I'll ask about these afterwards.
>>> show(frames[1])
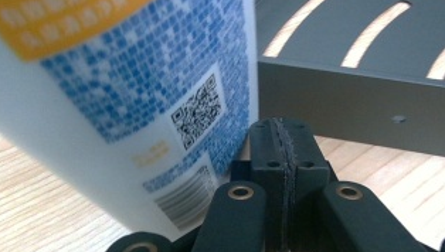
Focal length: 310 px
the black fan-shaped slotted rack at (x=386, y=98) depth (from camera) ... 10.5 centimetres
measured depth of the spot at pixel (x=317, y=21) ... 17.6 centimetres
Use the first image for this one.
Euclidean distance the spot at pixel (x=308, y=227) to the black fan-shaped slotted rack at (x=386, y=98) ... 5.7 centimetres
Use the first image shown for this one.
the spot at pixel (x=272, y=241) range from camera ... 8.0 centimetres
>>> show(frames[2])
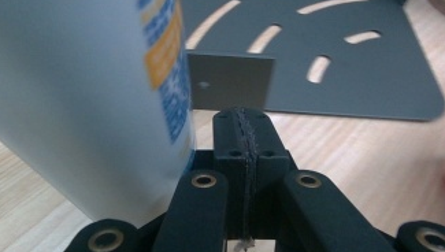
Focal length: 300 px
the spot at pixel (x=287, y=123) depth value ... 16.0 centimetres
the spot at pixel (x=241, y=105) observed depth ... 15.9 centimetres
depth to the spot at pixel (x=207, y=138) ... 15.2 centimetres
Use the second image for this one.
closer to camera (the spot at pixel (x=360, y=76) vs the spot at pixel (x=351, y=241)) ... The spot at pixel (x=351, y=241)
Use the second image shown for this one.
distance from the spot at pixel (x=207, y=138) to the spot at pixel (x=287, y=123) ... 4.4 centimetres
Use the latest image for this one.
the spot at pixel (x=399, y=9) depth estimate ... 21.5 centimetres
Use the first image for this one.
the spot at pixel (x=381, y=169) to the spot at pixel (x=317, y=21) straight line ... 9.6 centimetres
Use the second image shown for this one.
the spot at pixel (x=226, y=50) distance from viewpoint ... 19.1 centimetres
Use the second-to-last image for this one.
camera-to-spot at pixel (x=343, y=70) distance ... 10.3 centimetres
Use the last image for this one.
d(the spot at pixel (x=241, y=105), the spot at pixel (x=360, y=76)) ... 7.6 centimetres
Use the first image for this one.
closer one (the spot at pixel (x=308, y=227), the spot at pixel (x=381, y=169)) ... The spot at pixel (x=308, y=227)
